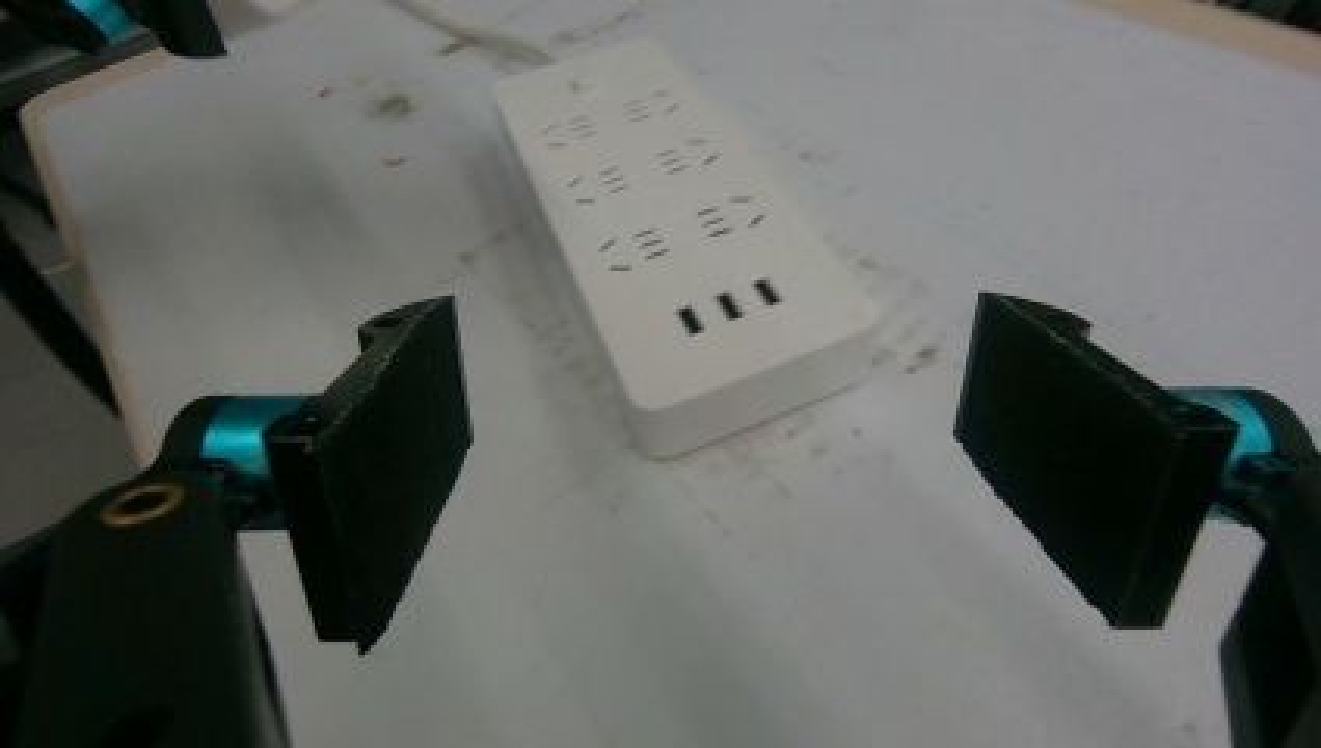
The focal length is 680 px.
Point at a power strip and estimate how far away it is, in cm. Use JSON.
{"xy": [730, 316], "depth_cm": 22.1}
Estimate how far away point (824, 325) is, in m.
0.214
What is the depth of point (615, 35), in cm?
40.4
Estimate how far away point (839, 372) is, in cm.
22.3
